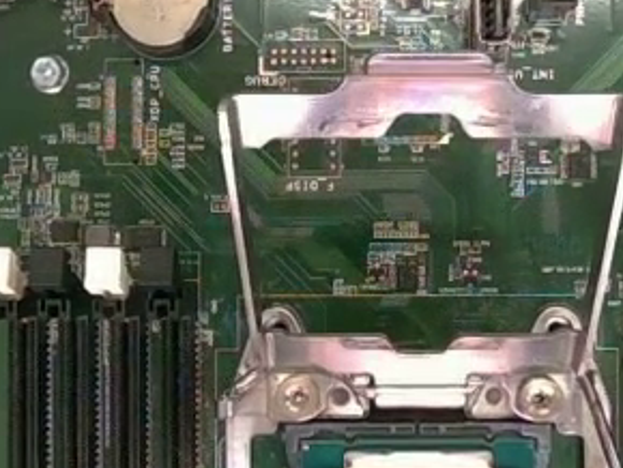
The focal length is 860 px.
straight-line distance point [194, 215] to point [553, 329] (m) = 0.075
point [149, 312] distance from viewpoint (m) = 0.169
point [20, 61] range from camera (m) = 0.178
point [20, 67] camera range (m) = 0.178
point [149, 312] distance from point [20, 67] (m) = 0.057
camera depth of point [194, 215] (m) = 0.173
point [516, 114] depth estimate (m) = 0.167
